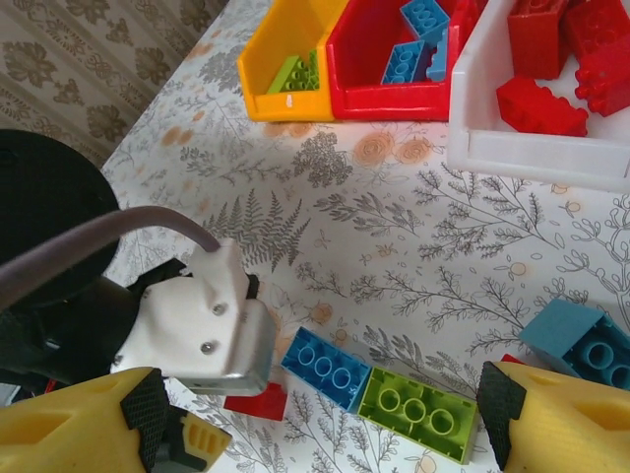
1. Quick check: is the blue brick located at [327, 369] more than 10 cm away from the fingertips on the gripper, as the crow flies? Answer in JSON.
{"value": true}
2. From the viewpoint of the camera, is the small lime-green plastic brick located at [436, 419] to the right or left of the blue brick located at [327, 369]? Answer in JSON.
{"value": "right"}
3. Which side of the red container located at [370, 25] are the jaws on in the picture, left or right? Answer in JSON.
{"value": "left"}
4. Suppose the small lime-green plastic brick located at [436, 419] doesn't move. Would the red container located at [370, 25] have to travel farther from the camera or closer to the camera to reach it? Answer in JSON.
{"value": "closer"}
